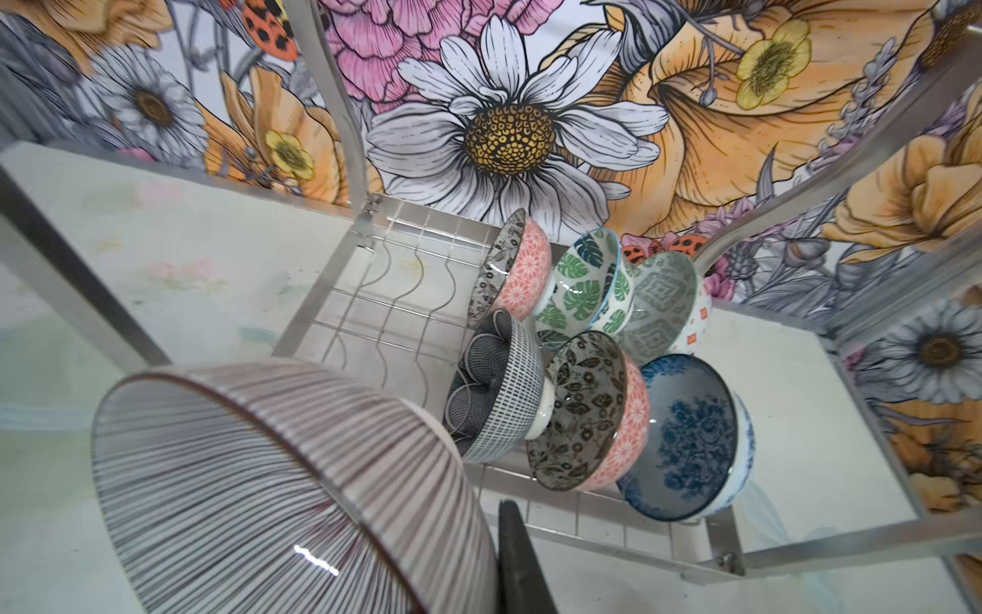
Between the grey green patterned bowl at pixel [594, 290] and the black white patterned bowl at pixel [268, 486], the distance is 340 mm.
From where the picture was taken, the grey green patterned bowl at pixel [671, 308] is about 312 mm away.
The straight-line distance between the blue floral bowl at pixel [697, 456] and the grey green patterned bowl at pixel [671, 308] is 118 mm.
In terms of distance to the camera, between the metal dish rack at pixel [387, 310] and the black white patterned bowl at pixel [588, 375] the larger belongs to the metal dish rack.
